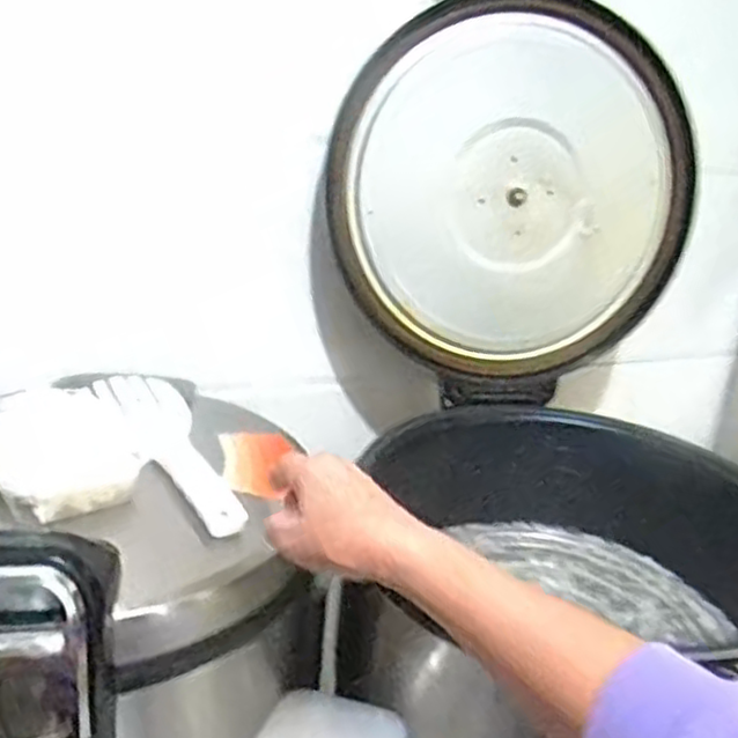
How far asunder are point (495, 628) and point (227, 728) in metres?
0.37

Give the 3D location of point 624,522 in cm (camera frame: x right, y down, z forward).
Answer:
(30.4, 18.2, 94.3)

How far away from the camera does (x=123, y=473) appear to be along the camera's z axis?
60.4 cm

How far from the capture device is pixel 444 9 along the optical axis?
2.836ft

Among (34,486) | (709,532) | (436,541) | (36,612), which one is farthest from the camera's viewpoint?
(709,532)

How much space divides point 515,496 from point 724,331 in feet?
1.84

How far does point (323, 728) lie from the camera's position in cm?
63.1

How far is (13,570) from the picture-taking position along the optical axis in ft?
1.59

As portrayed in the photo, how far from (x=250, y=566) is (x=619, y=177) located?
636 millimetres

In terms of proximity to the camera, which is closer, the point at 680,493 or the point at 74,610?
the point at 74,610

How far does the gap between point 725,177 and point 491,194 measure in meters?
0.64

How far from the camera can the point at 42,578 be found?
484mm

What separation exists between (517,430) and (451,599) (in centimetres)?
61.4

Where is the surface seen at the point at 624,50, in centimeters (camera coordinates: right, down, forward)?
(29.0, -36.3, 89.5)

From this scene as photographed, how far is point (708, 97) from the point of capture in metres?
1.39

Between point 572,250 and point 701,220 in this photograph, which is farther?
point 701,220

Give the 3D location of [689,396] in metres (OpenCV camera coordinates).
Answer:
(0.567, 0.048, 1.391)

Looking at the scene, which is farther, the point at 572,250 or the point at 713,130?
the point at 713,130

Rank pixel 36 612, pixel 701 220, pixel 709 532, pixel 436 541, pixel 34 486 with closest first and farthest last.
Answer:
pixel 436 541, pixel 36 612, pixel 34 486, pixel 709 532, pixel 701 220

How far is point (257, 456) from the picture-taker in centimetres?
71.4

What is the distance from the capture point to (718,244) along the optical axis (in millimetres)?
1316

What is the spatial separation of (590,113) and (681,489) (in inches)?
17.65

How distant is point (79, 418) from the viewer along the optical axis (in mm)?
657
